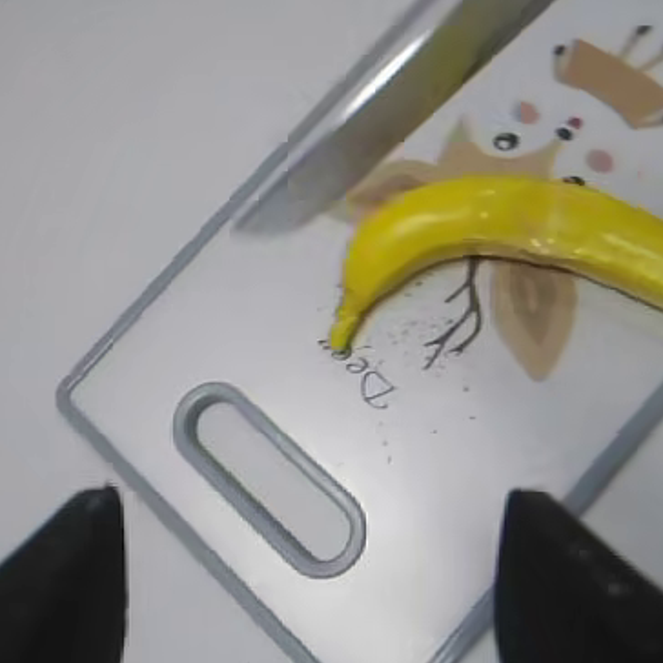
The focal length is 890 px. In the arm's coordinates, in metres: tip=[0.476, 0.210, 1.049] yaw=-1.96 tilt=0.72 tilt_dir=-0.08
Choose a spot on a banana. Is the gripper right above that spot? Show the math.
Banana: at (565, 226)
Spot straight below the gripper: (471, 601)
Error right in the image ≈ 0.050 m
Error up in the image ≈ 0.149 m
Image right, in the arm's axes = (cos(yaw), sin(yaw)) = (cos(-1.96), sin(-1.96)) = (-0.379, -0.925)
Image up, in the arm's axes = (-sin(yaw), cos(yaw)) = (0.925, -0.379)
Move = error right · image right + error up · image up = 0.050 · (-0.379, -0.925) + 0.149 · (0.925, -0.379) = (0.119, -0.103) m
Target = tip + move = (0.476, 0.210) + (0.119, -0.103) = (0.595, 0.107) m
Distance to move = √(0.119² + (-0.103)²) = 0.157 m
Lined up (within 0.02 m)? 0.157 ≥ 0.02, so no
